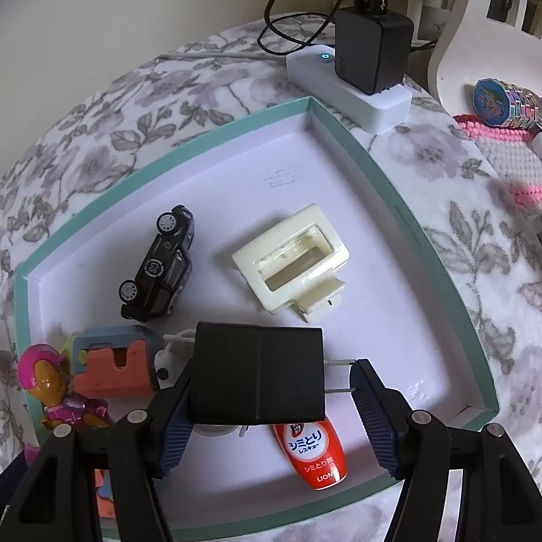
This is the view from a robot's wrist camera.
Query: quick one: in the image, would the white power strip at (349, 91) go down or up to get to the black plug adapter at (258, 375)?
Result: down
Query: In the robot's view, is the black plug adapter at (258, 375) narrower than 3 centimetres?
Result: nope
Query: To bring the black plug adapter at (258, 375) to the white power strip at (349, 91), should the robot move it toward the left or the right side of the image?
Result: right
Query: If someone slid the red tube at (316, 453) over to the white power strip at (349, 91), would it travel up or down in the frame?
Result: up
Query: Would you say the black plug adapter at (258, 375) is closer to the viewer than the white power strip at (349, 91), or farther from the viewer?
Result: closer
